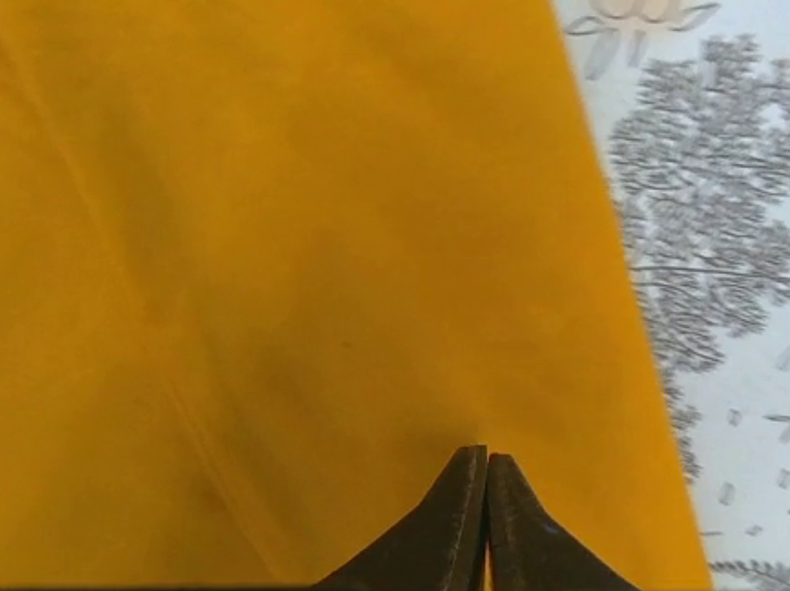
1. Left or right of the claw is the cloth at [274, 241]?
left
2. find the forward offset of the cloth at [274, 241] from the fingertips along the gripper's pointing direction
2.7 cm
